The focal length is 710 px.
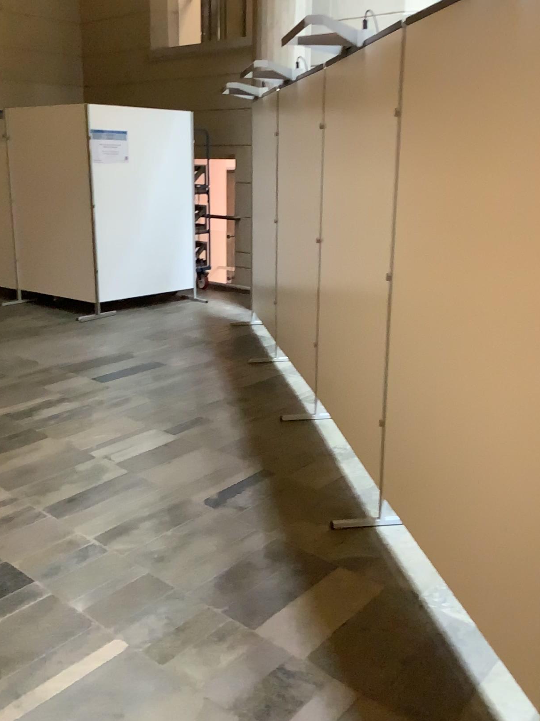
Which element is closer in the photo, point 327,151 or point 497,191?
point 497,191

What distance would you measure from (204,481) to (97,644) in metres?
1.18

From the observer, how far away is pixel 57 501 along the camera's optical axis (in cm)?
313

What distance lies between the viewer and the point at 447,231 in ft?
7.22

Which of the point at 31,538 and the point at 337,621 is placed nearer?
the point at 337,621

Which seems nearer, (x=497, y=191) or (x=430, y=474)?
(x=497, y=191)

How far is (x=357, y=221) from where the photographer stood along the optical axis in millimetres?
3134

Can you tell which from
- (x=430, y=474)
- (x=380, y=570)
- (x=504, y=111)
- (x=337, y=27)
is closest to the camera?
(x=504, y=111)

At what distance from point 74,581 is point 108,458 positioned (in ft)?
3.56

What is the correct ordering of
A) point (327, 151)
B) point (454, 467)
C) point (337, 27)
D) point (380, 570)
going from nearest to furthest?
point (454, 467), point (380, 570), point (337, 27), point (327, 151)

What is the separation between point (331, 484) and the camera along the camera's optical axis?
3346 mm

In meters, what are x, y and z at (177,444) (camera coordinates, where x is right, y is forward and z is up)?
(-0.49, 3.79, -0.45)

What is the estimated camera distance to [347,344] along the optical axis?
11.1 ft

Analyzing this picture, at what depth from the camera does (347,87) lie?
3202 millimetres

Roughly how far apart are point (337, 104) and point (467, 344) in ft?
5.85

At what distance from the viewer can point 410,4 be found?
237cm

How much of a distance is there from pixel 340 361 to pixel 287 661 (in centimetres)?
163

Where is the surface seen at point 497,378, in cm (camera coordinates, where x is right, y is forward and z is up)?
(61, 193, -5)

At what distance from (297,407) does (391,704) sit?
2.43m

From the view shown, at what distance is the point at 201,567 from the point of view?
8.74 ft

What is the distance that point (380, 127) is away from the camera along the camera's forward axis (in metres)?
2.77

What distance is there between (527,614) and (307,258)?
8.83 feet

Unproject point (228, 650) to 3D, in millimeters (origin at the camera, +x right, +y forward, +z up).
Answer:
(-131, 2226, -897)
